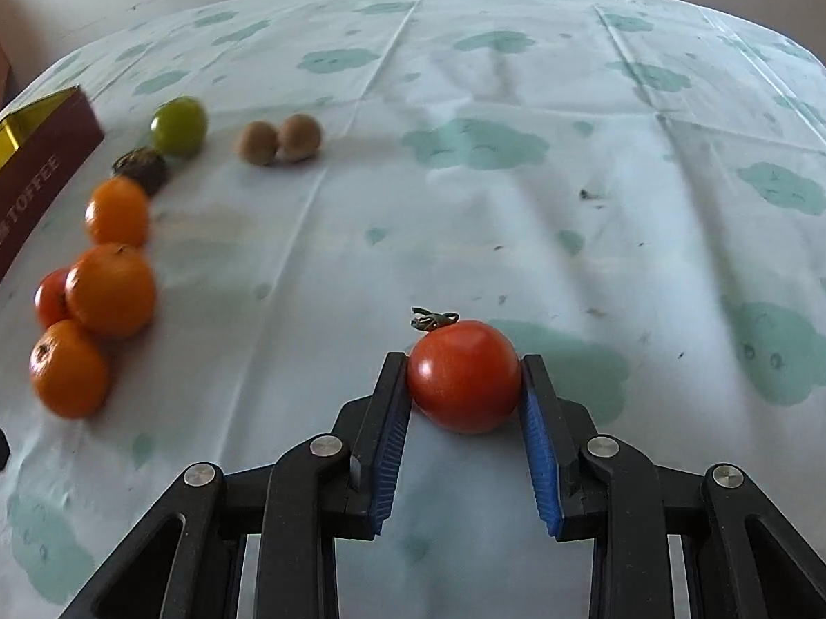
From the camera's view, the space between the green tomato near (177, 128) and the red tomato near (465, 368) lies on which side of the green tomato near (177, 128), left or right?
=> Right
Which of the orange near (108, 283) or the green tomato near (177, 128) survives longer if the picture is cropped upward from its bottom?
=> The green tomato
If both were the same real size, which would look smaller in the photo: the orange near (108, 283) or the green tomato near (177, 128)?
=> The green tomato
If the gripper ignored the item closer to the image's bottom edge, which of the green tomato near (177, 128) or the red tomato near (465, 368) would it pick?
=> The green tomato
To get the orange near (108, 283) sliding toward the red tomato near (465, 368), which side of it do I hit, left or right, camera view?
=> Left
